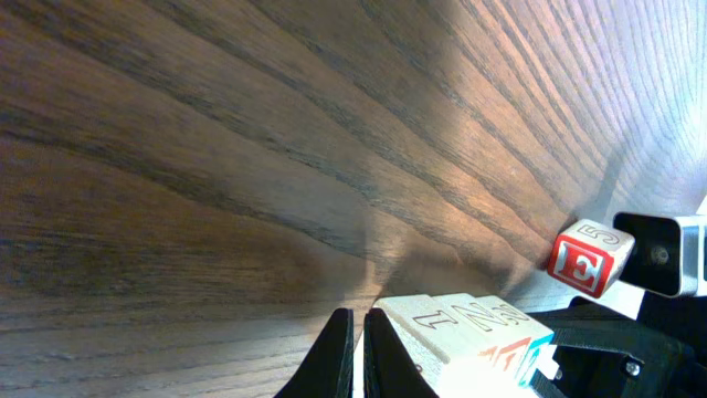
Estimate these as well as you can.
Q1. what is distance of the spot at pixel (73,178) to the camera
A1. 0.055 m

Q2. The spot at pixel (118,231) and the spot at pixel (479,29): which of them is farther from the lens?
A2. The spot at pixel (479,29)

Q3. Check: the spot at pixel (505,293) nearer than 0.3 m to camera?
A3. Yes

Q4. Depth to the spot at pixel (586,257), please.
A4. 0.199 m

